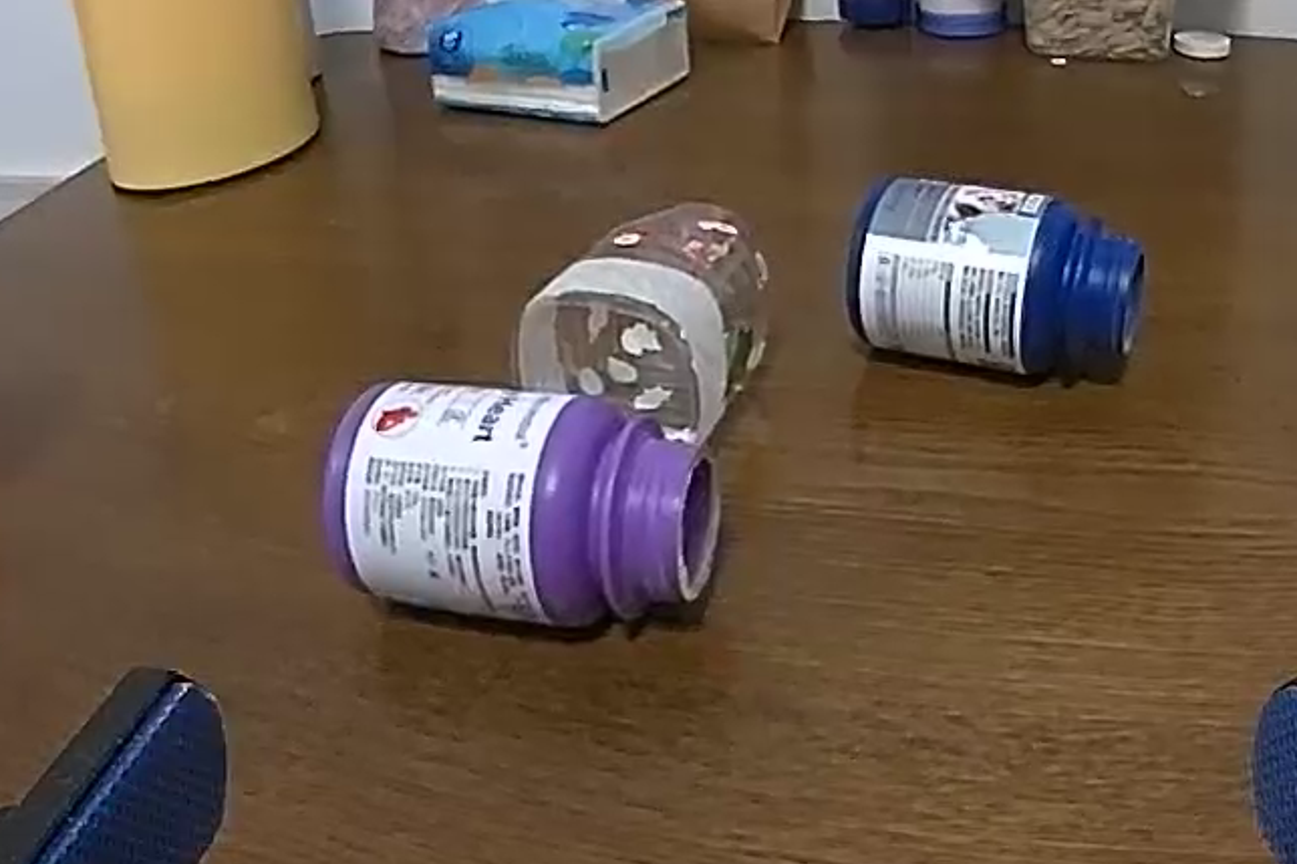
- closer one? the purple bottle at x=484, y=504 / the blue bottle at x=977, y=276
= purple bottle
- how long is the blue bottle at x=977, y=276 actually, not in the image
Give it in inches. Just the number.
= 4.0
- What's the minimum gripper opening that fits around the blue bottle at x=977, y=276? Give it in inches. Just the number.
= 2.4
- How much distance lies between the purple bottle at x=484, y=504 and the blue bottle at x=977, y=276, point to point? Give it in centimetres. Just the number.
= 18.7
